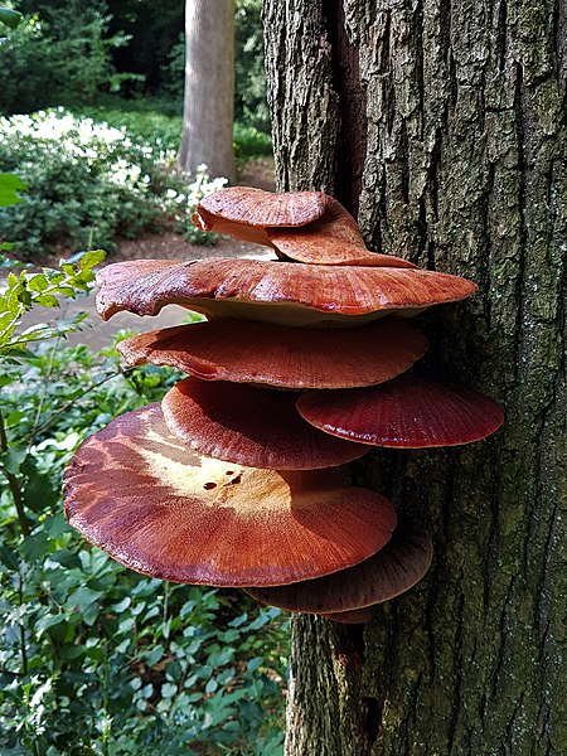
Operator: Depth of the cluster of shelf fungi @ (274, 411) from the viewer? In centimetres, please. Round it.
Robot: 62
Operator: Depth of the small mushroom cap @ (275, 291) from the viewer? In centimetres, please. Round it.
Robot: 52
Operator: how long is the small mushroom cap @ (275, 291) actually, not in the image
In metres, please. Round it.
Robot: 0.20
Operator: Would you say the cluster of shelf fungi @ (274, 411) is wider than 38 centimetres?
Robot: no
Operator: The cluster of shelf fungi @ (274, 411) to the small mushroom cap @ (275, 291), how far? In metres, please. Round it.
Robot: 0.12
